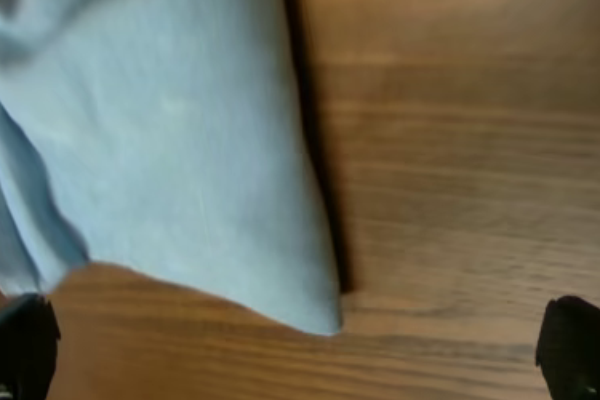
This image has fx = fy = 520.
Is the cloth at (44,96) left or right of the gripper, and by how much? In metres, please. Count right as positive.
-0.098

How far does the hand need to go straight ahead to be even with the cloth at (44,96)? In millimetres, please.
113

